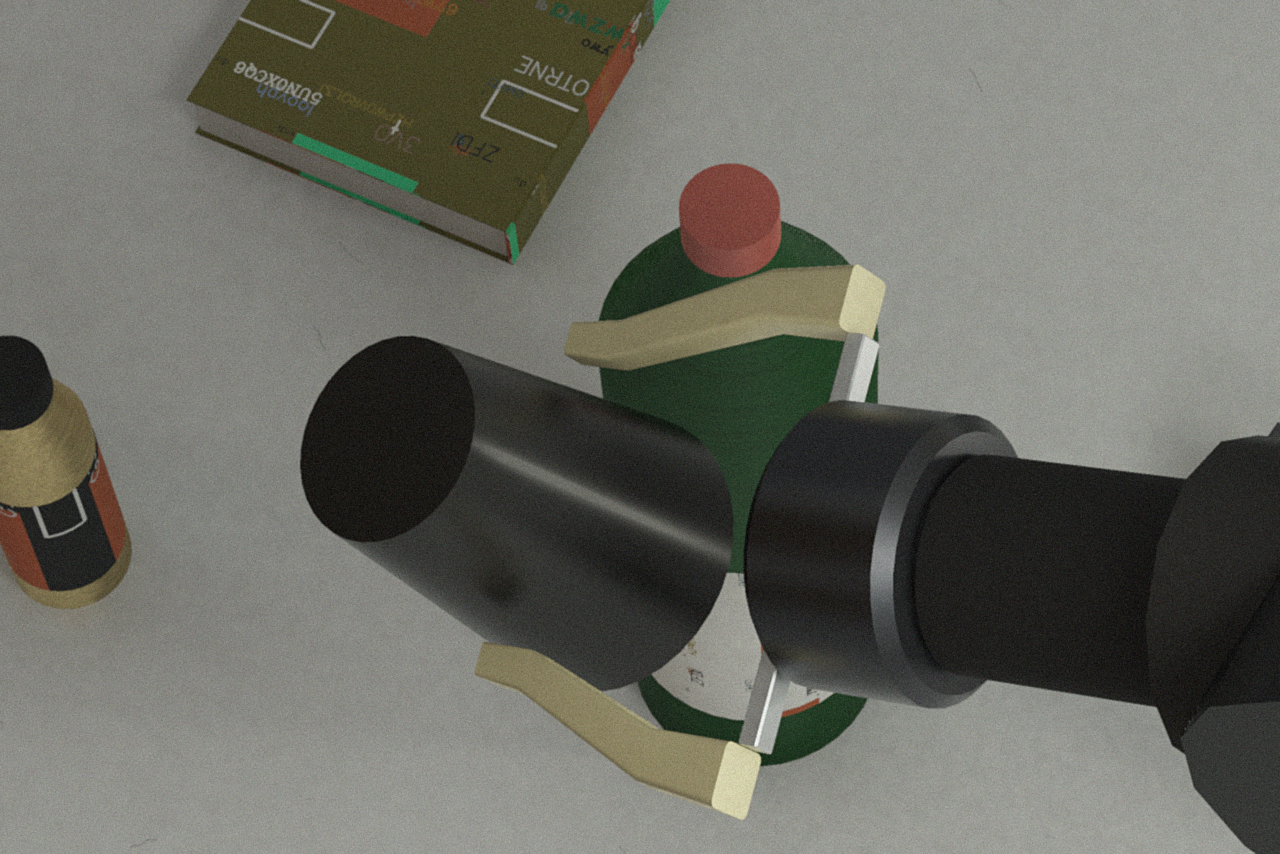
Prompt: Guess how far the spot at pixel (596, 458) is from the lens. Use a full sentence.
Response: From where the picture was taken, the spot at pixel (596, 458) is about 1.14 m away.

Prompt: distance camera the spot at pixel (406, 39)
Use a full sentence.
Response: The camera sees the spot at pixel (406, 39) at a depth of 1.62 m.

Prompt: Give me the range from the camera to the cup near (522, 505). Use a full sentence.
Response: The cup near (522, 505) is at a depth of 1.11 m.

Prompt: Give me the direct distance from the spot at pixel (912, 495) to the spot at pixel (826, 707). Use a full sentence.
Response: The direct distance between the spot at pixel (912, 495) and the spot at pixel (826, 707) works out to 0.43 m.

